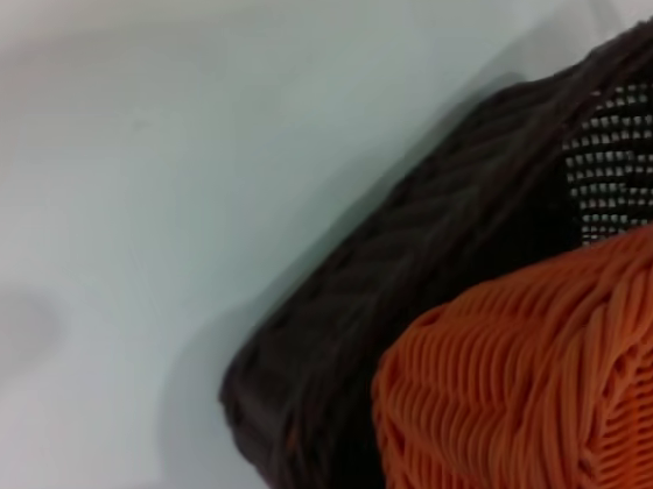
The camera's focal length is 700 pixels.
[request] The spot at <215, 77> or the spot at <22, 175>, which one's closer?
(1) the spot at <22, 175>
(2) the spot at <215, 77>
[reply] (1)
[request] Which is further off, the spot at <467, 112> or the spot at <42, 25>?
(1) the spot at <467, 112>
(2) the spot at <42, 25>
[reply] (1)
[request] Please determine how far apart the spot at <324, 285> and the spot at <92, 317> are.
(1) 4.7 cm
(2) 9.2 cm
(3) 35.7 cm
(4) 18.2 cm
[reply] (2)
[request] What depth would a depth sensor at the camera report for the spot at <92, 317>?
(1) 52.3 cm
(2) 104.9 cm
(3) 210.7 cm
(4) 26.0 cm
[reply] (4)
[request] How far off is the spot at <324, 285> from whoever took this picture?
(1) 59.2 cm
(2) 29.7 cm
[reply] (2)
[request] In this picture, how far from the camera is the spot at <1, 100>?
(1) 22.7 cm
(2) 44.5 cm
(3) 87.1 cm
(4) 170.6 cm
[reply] (1)
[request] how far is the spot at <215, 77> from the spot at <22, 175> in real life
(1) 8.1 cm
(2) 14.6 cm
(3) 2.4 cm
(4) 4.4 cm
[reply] (1)
